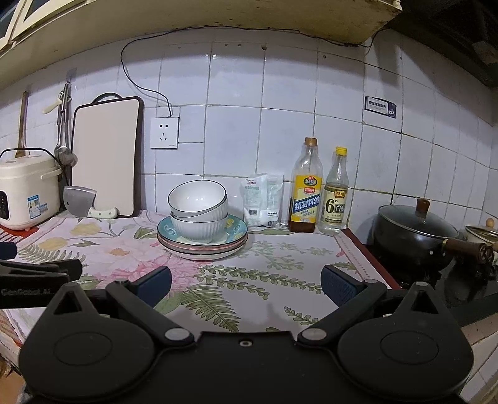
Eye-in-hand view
If the wall socket were nudged toward the picture's centre line, which way would it travel, left or right? Answer: right
Would the centre of the photo get closer to the cutting board at (106, 128) if the cutting board at (106, 128) were nudged slightly leftward? Answer: no
Which side of the wall socket do I nudge, left or right, so it ends up farther from the middle of the image? Answer: right
